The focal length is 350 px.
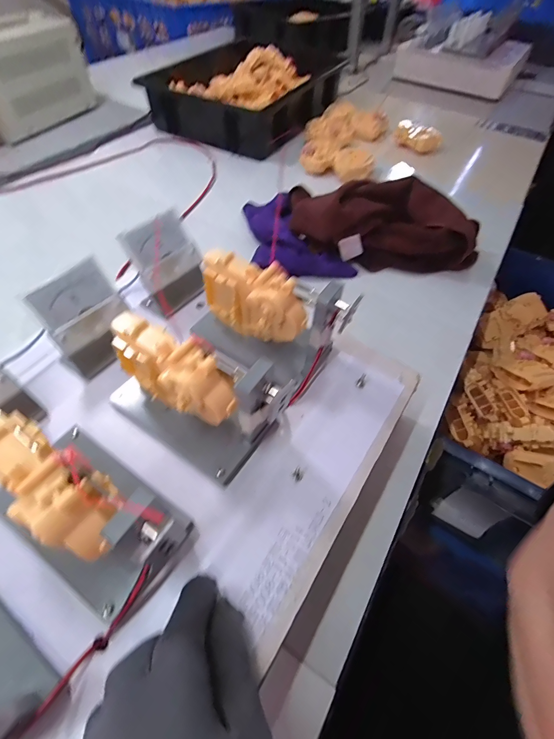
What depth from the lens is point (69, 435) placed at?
25.7cm

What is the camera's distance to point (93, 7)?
138.2 centimetres

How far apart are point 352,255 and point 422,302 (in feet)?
0.395

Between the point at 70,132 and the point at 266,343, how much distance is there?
30.84 inches

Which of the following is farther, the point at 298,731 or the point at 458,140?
the point at 458,140

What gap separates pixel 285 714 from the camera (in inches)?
9.00

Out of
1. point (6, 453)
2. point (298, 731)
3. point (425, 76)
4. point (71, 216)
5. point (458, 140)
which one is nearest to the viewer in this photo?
point (6, 453)

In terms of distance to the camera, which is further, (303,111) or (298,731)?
(303,111)

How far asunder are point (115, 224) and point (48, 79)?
1.418ft

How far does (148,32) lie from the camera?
4.415 feet

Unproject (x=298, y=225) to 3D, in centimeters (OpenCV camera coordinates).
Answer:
(3.1, -21.0, 50.8)

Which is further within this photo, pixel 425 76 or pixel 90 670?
pixel 425 76

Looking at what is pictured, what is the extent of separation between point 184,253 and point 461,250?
382 millimetres

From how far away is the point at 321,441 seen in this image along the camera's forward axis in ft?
0.903

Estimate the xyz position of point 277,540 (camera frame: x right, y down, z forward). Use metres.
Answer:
(0.000, 0.115, 0.234)

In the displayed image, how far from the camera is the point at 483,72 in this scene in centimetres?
101.0

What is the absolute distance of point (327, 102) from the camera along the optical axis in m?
0.880

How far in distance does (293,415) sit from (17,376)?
0.762ft

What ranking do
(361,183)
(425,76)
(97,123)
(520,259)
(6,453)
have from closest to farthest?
(6,453) → (361,183) → (520,259) → (97,123) → (425,76)

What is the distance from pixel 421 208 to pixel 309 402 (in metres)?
0.375

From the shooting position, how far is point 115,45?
1443mm

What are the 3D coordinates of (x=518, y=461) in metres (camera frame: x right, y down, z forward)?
(0.331, 0.126, 0.476)

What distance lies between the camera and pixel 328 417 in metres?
0.291
